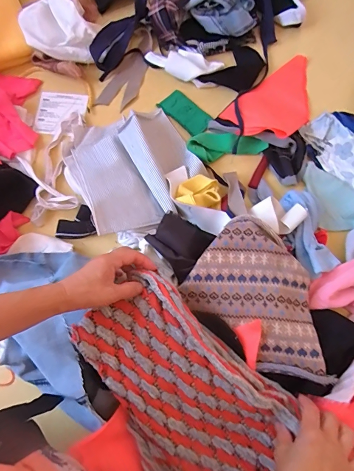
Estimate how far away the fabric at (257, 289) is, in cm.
48.3
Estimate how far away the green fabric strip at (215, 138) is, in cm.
62.8
